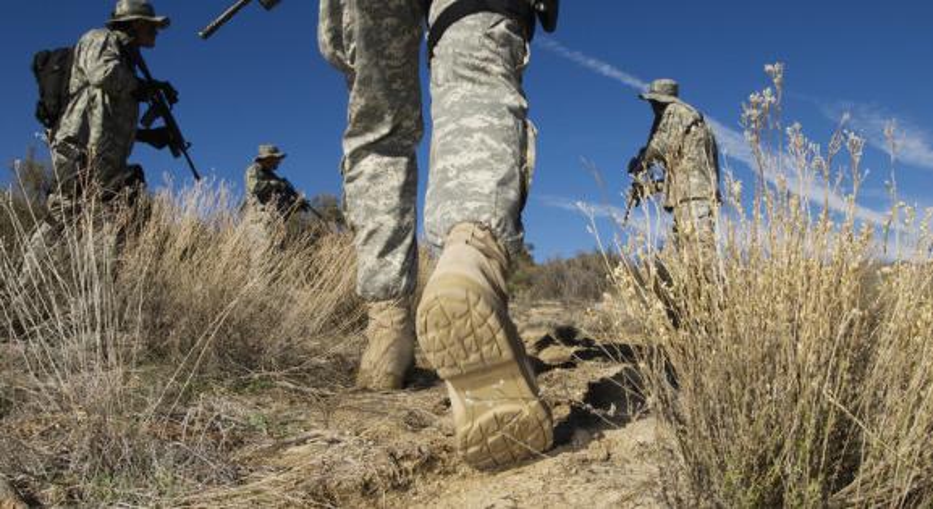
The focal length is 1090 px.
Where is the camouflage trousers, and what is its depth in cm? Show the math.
Pixel: (92, 173)
Edges: (52, 165), (144, 183)
Size in the image = sqrt((144 - 52)^2 + (183 - 165)^2) = 94 px
Real size: about 40.9 cm
Distance = focal length * real size / size in the image = 1090 * 40.9 / 94 = 474.3 cm
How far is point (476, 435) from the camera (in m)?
2.381
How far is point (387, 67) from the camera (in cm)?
279.1
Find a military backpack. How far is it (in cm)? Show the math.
Pixel: (52, 83)
Edges: (49, 128), (55, 49)
Size in the image = sqrt((55 - 49)^2 + (128 - 49)^2) = 79 px
Real size: about 35.8 cm
Distance = focal length * real size / size in the image = 1090 * 35.8 / 79 = 493.9 cm
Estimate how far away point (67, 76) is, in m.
4.887
